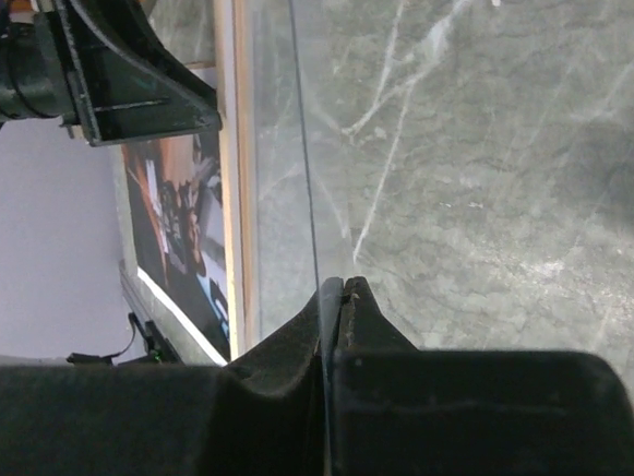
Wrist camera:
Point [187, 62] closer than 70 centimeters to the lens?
yes
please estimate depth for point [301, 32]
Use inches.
Around 10.9 inches.
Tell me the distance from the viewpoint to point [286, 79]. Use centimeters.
Roughly 30.2 centimeters from the viewpoint.
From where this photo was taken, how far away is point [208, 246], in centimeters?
Depth: 47.8 centimeters.
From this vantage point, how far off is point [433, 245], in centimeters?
Looks like 21.8 centimeters.
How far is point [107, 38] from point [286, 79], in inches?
The distance is about 4.4 inches.
